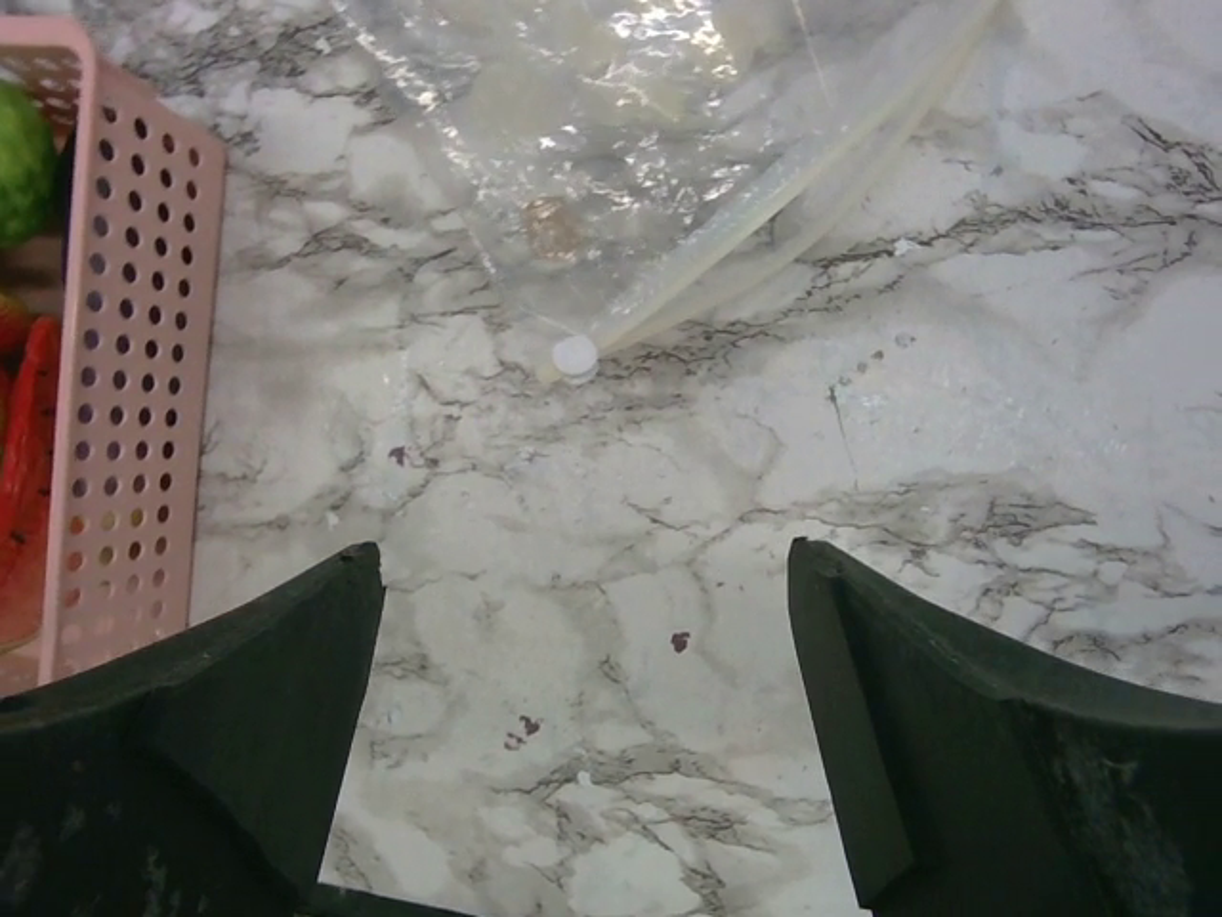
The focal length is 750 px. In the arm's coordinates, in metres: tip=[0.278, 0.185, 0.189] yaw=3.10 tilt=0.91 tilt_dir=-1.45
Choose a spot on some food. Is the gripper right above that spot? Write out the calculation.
Food: pixel (31, 402)
Going straight down, the gripper lands at: (690, 520)
Gap right in the picture: about -0.276 m
Gap up in the picture: about 0.054 m
Picture right, in the arm's axes = (cos(yaw), sin(yaw)) = (cos(3.10), sin(3.10)) = (-0.999, 0.042)
Picture up, in the arm's axes = (-sin(yaw), cos(yaw)) = (-0.042, -0.999)
Move = gap right * picture right + gap up * picture up = -0.276 * (-0.999, 0.042) + 0.054 * (-0.042, -0.999) = (0.273, -0.066) m
Target = tip + move = (0.278, 0.185) + (0.273, -0.066) = (0.551, 0.119) m
Length of the move = sqrt(0.273^2 + (-0.066)^2) = 0.281 m
Lined up (within 0.02 m)? 0.281 >= 0.02, so no
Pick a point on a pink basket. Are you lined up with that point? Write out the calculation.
Pink basket: pixel (138, 297)
Going straight down, the gripper lands at: (690, 520)
Gap right in the picture: about -0.224 m
Gap up in the picture: about 0.097 m
Picture right, in the arm's axes = (cos(yaw), sin(yaw)) = (cos(3.10), sin(3.10)) = (-0.999, 0.042)
Picture up, in the arm's axes = (-sin(yaw), cos(yaw)) = (-0.042, -0.999)
Move = gap right * picture right + gap up * picture up = -0.224 * (-0.999, 0.042) + 0.097 * (-0.042, -0.999) = (0.220, -0.106) m
Target = tip + move = (0.278, 0.185) + (0.220, -0.106) = (0.498, 0.079) m
Length of the move = sqrt(0.220^2 + (-0.106)^2) = 0.244 m
Lined up (within 0.02 m)? 0.244 >= 0.02, so no
